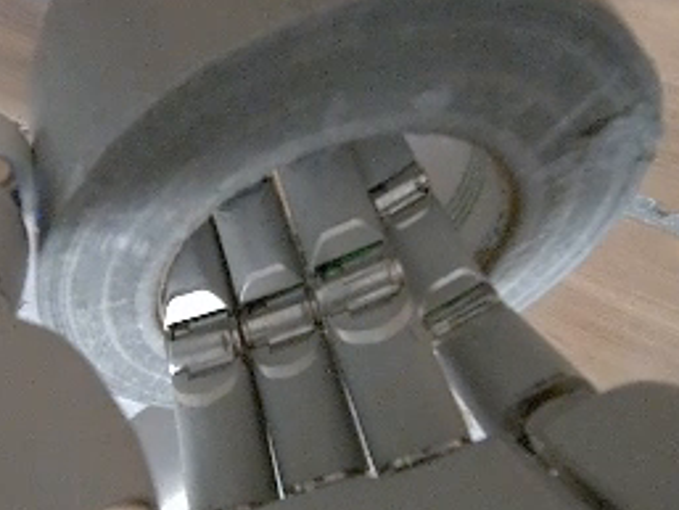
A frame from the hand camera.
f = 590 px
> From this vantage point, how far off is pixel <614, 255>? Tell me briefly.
Maybe 353mm.
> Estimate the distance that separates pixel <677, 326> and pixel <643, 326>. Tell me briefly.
Just about 20mm.
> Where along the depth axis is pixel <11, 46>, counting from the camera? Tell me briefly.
451mm from the camera.
